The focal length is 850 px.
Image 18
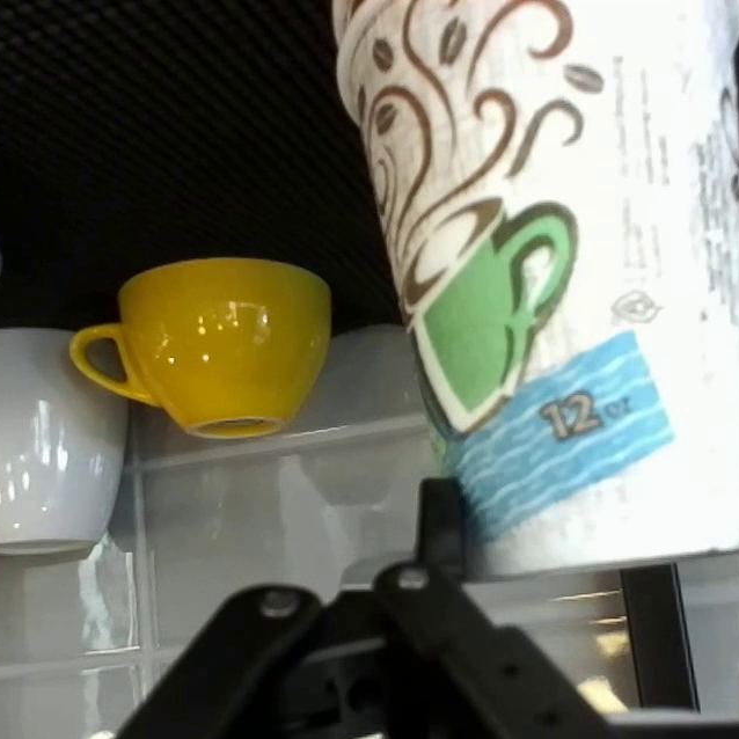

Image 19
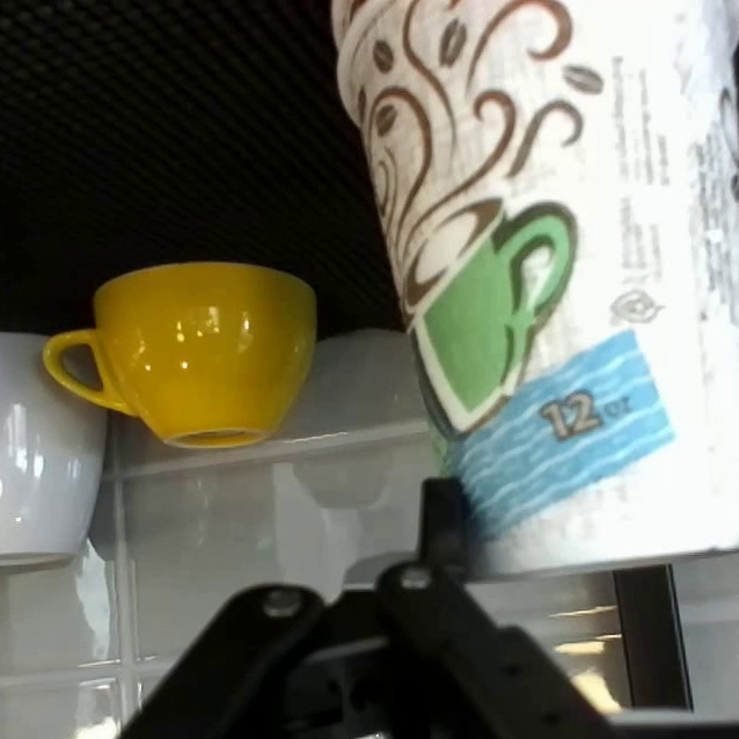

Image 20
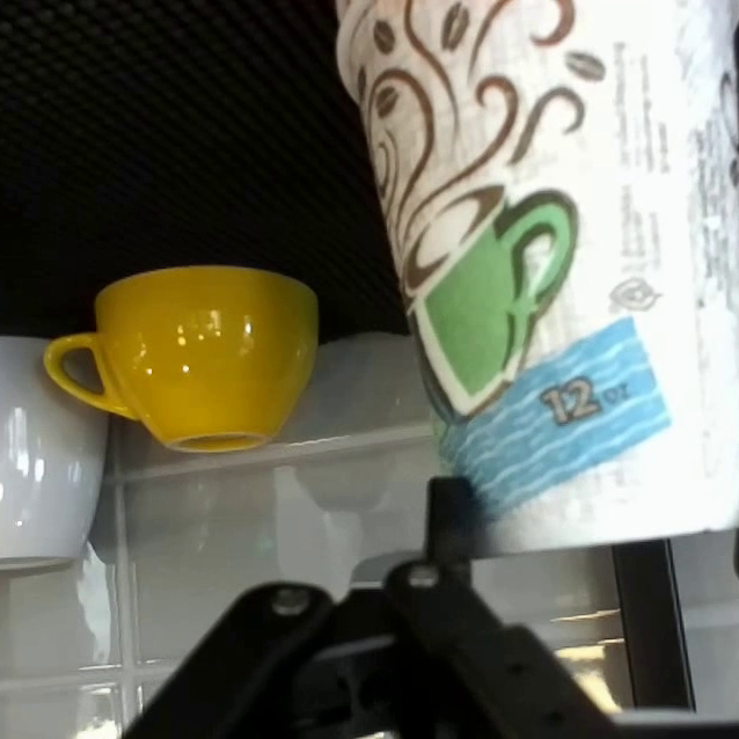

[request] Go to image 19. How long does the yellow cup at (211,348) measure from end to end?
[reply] Approx. 4.5in
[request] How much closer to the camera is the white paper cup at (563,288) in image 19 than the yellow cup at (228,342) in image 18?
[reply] 8.3in
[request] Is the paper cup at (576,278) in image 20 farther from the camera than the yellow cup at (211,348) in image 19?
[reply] No
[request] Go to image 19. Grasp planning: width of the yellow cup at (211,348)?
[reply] Approx. 2.9in
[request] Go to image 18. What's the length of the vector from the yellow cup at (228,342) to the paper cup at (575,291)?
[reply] Approx. 9.4in
